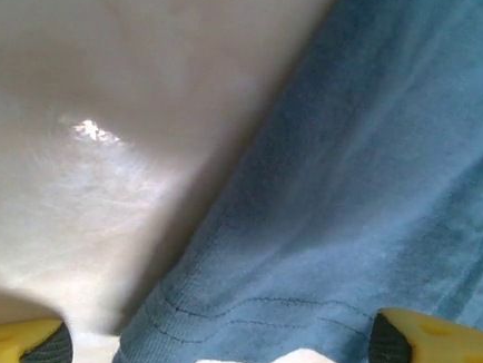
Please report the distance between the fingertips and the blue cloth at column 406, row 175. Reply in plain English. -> Close to 5.5 centimeters.
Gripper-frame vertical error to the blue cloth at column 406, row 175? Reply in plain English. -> It's 2.6 centimeters up in the gripper's frame.
